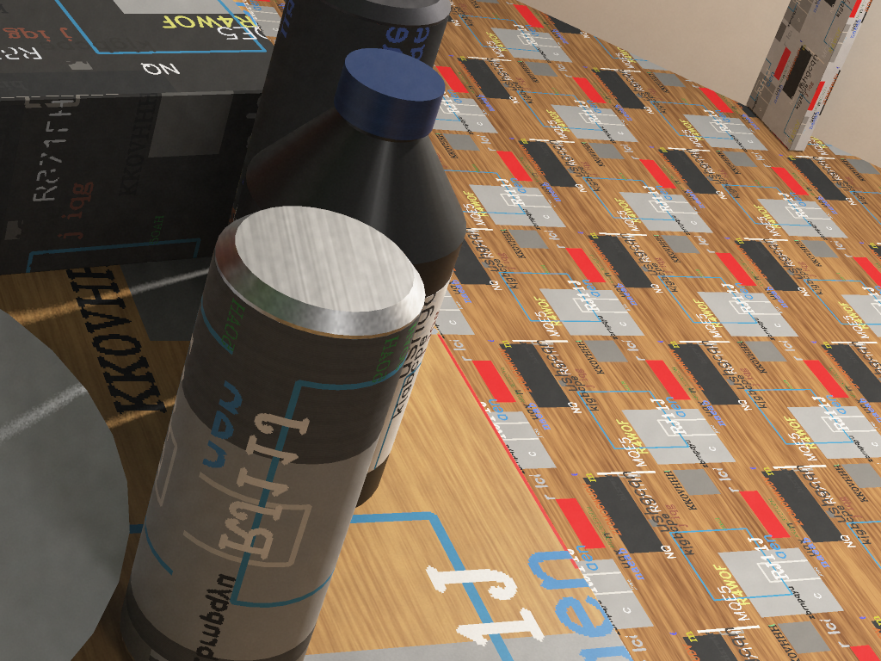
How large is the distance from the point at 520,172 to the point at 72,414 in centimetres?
217.9

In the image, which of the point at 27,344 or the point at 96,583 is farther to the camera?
the point at 27,344

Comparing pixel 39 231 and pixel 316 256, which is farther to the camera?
pixel 39 231

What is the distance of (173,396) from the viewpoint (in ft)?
1.965

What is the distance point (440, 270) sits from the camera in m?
0.531

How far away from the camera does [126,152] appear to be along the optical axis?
0.622 meters

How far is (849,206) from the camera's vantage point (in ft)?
9.617

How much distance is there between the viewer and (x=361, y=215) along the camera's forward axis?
51.3 centimetres

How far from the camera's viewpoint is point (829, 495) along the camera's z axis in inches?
87.83

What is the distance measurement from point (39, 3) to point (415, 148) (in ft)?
0.638

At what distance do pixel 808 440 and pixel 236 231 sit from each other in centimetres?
196.1

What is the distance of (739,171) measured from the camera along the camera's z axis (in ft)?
9.576

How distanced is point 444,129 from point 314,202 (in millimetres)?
2245

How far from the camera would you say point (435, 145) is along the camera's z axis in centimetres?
269.3

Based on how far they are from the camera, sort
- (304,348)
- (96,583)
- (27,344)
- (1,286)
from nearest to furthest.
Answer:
(304,348)
(96,583)
(27,344)
(1,286)

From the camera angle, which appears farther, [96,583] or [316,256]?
[96,583]

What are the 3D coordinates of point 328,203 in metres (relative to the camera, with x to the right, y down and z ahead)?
(-0.032, -0.036, 0.513)

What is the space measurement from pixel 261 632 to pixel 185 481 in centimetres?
4.9

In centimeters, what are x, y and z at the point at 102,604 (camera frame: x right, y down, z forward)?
(-9.1, 7.4, 48.4)

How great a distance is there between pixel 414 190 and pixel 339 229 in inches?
2.81

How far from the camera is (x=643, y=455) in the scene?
2186 mm

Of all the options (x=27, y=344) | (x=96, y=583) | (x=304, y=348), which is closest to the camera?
(x=304, y=348)

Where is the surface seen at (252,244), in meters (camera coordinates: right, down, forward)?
(-0.045, -0.021, 0.435)
